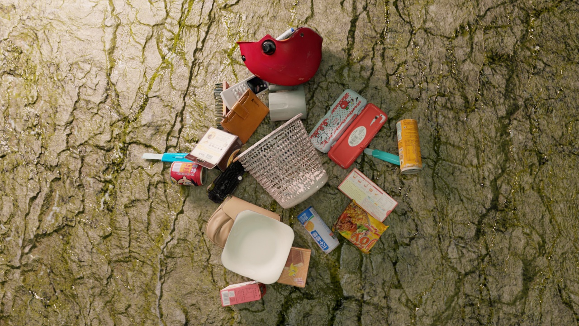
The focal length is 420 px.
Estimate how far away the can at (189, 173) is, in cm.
120.0
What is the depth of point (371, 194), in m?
1.153
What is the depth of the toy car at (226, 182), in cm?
119.5
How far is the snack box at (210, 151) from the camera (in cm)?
117.5
